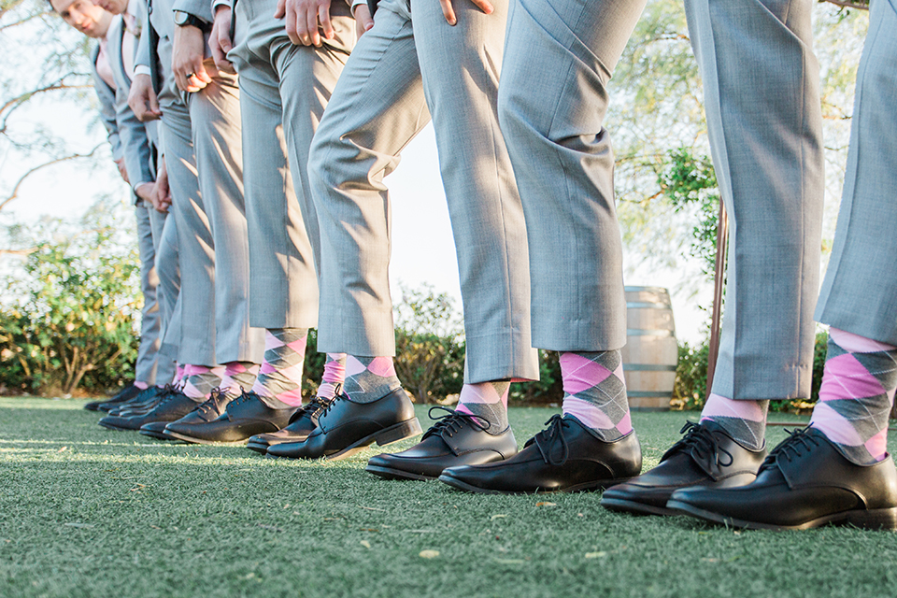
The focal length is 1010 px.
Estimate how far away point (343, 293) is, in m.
1.766
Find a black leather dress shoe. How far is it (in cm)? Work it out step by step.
Pixel: (555, 463)
Opposite edges: (439, 480), (641, 450)
Apparent size = √((641 - 439)² + (480 - 450)²) = 204 px
Actual size ≈ 28.6 cm
Distance from the camera = focal length · actual size / apparent size = 1010 · 28.6 / 204 = 141.6 cm
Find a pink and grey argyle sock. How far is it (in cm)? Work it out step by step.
Pixel: (596, 391)
Opposite edges: (578, 351), (617, 438)
Apparent size = √((617 - 578)² + (438 - 351)²) = 95 px
Actual size ≈ 13.5 cm
Distance from the camera = focal length · actual size / apparent size = 1010 · 13.5 / 95 = 143.5 cm
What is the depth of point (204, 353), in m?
2.454
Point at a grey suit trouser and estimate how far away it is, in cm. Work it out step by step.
Pixel: (209, 222)
Opposite edges: (206, 63), (220, 363)
Apparent size = √((220 - 206)² + (363 - 63)²) = 300 px
Actual size ≈ 70.5 cm
Distance from the camera = focal length · actual size / apparent size = 1010 · 70.5 / 300 = 237.3 cm
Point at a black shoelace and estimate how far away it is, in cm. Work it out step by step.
Pixel: (700, 445)
Opposite edges: (681, 439), (733, 457)
Apparent size = √((733 - 681)² + (457 - 439)²) = 55 px
Actual size ≈ 7.2 cm
Distance from the camera = focal length · actual size / apparent size = 1010 · 7.2 / 55 = 132.2 cm
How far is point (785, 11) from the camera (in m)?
1.297
